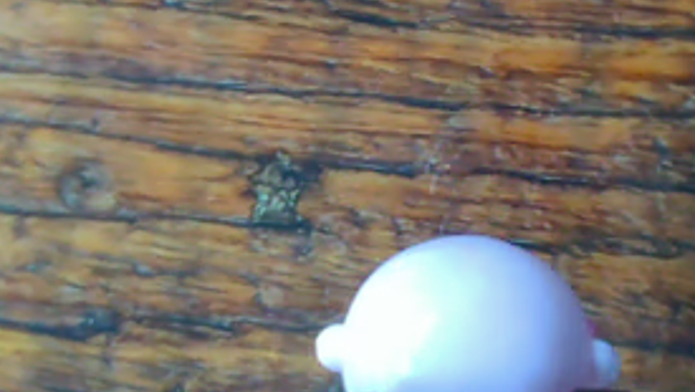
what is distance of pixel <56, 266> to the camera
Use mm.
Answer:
379
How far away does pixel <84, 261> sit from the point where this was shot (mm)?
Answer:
378
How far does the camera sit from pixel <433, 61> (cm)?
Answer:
35.6
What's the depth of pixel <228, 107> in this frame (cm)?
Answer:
36.6
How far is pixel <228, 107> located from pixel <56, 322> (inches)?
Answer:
3.4
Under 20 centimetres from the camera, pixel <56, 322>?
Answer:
No.
